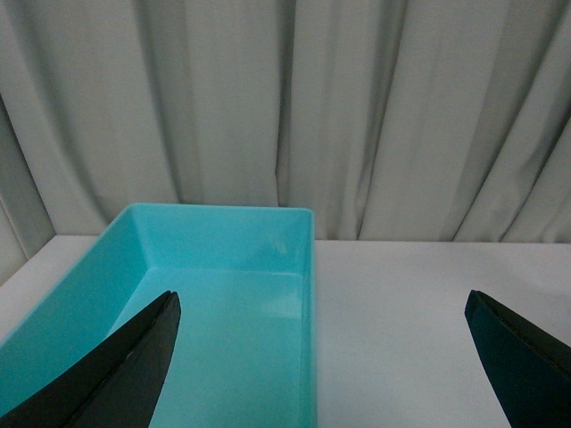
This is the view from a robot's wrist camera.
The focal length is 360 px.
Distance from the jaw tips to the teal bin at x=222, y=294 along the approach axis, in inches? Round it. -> 11 inches
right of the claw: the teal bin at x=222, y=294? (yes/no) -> No
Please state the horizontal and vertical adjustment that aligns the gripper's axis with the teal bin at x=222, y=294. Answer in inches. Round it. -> 4 inches left, 10 inches down
